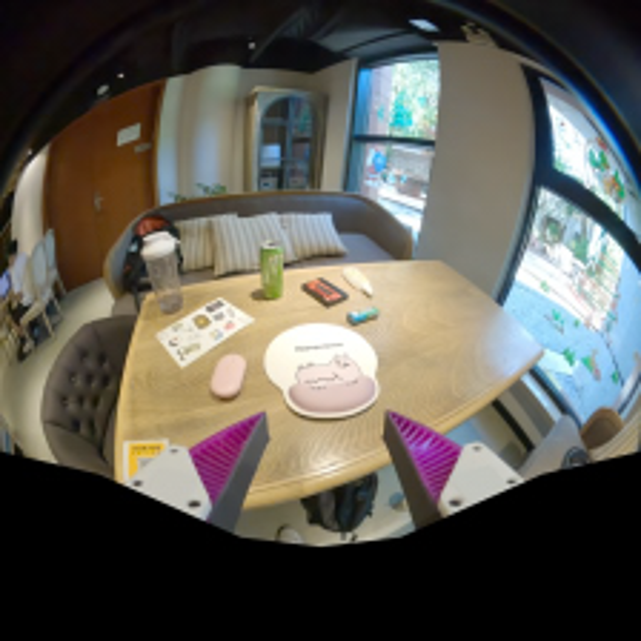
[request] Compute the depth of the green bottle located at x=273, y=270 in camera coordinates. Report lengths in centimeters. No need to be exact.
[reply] 62 centimeters
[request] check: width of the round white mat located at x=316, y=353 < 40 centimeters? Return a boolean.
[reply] True
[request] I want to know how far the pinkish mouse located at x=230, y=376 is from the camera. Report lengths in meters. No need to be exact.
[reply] 0.43 meters
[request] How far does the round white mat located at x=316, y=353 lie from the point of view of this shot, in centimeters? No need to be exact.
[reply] 52 centimeters
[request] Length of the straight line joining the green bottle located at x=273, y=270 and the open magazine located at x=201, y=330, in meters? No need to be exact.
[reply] 0.23 meters
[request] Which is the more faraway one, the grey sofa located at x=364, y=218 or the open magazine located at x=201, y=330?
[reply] The grey sofa
